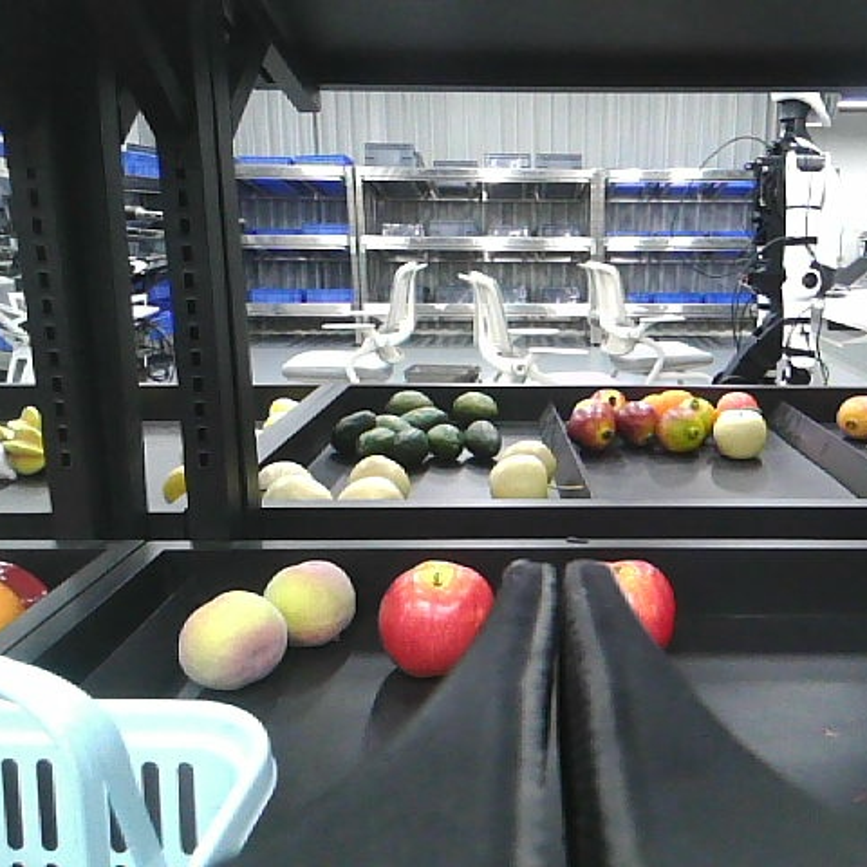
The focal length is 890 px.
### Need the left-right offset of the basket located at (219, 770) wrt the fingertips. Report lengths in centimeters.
Centering the tool tip on the basket located at (219, 770) calls for a sideways translation of 14.9 cm left.

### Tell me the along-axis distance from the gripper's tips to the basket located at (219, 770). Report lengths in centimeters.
The along-axis distance from the fingertips to the basket located at (219, 770) works out to 22.1 cm.

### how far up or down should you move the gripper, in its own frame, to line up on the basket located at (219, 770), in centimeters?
To line the gripper up with the basket located at (219, 770) in its own frame, it must move 22.9 cm down.

